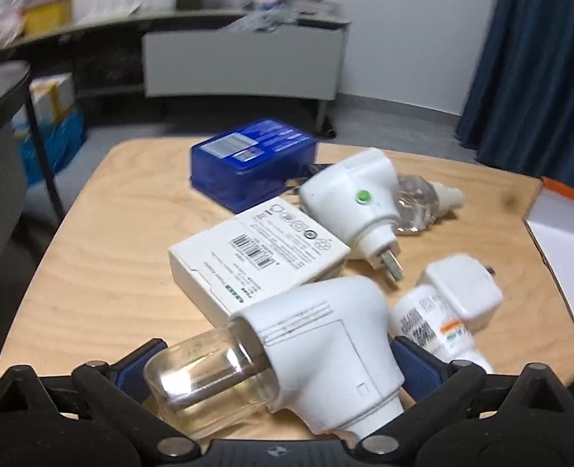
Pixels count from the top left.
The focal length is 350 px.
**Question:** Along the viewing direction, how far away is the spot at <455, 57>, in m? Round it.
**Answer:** Around 1.34 m

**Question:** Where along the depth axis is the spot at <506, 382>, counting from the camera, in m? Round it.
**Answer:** Around 0.08 m

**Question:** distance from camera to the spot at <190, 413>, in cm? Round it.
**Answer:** Around 10 cm

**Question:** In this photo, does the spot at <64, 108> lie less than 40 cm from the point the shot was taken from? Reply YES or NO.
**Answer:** NO

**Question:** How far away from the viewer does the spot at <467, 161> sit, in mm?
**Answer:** Around 1322 mm

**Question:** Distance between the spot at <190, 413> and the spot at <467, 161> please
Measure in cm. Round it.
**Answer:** Around 151 cm

